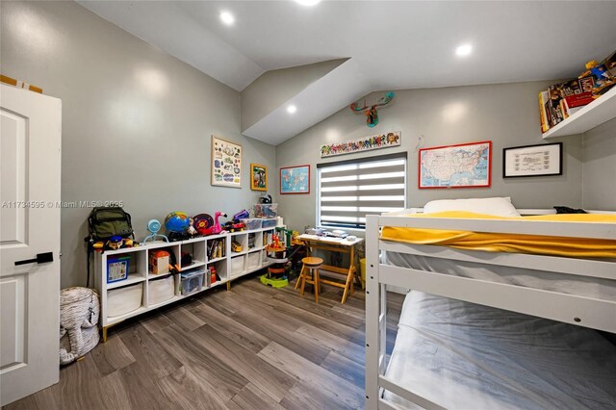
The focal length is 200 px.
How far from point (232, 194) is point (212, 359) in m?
2.14

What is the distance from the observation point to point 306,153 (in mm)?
3465

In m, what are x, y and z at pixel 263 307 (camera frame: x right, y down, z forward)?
(-0.50, 1.13, 2.20)

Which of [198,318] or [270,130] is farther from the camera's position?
[270,130]

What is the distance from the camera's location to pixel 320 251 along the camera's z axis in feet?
10.9

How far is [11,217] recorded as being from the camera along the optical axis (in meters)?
1.22

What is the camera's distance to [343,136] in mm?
3125

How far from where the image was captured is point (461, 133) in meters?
2.30

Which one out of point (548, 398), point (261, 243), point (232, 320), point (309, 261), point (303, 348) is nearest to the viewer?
point (548, 398)

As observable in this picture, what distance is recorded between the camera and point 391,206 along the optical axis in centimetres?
285

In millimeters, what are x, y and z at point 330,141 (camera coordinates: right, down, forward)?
(367, -1023, 3223)

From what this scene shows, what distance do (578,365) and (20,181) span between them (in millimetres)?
3299

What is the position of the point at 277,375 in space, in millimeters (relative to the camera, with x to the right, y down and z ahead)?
(-206, 1161, 1350)

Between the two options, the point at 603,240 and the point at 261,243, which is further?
the point at 261,243

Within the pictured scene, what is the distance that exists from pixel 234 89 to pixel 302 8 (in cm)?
186

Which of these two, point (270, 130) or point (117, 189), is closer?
point (117, 189)

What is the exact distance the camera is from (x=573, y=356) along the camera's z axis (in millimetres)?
1047

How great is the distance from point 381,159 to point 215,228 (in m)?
2.46

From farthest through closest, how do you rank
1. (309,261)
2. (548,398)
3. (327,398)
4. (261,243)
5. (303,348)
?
(261,243) → (309,261) → (303,348) → (327,398) → (548,398)

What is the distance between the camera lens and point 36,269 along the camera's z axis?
4.20ft

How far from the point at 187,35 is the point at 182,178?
1.59 metres

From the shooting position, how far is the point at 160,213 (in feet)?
7.58

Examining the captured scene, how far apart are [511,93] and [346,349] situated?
2.99 m
